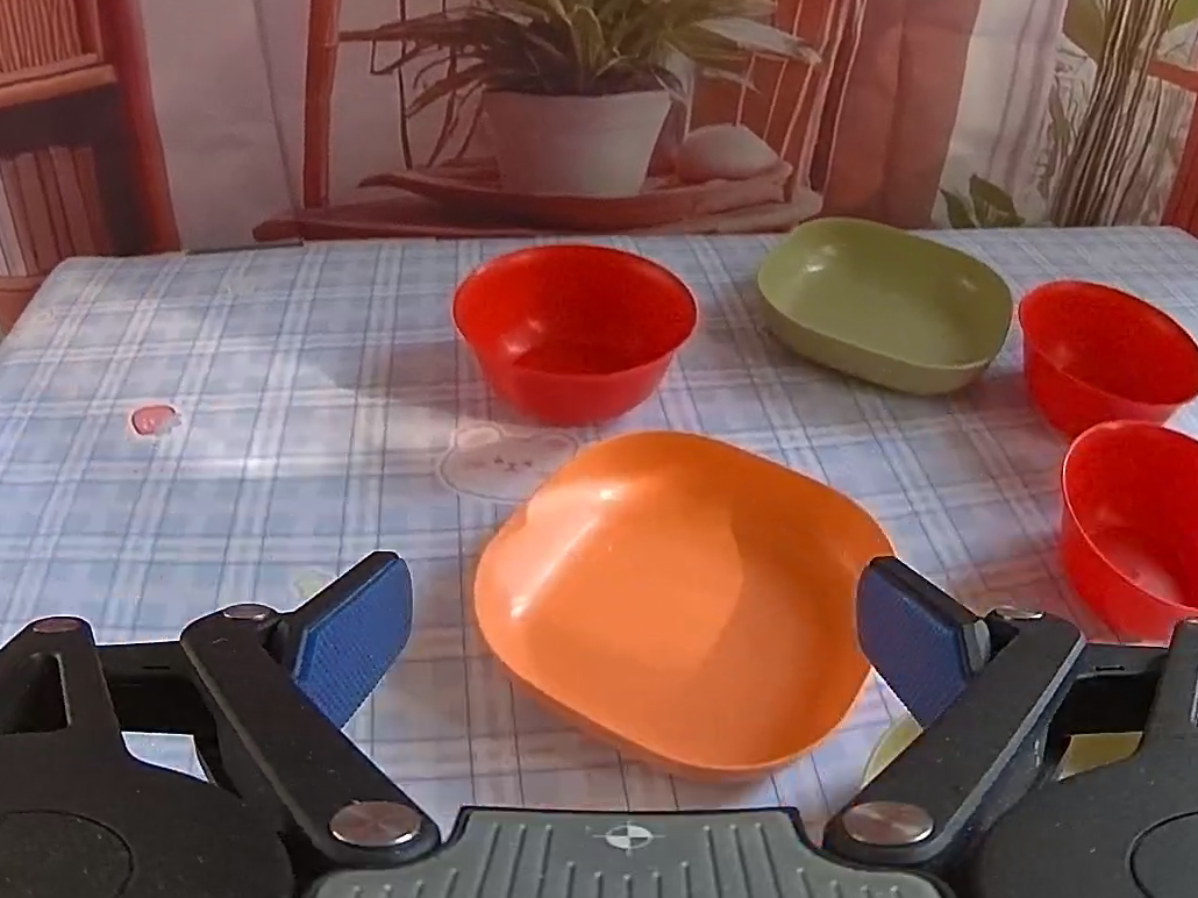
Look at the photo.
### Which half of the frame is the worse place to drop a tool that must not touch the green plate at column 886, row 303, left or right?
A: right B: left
A: right

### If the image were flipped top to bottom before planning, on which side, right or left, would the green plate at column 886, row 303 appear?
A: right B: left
A: right

